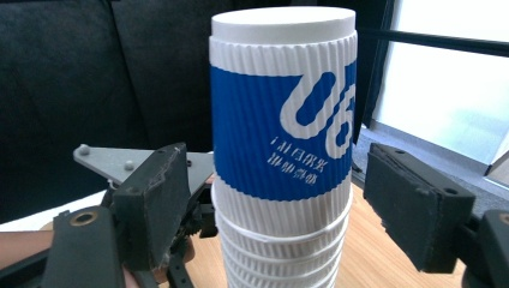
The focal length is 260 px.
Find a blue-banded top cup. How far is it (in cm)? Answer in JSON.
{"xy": [282, 126], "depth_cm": 9.6}
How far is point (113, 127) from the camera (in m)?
1.195
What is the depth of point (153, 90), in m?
1.228
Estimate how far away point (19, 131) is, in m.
0.992
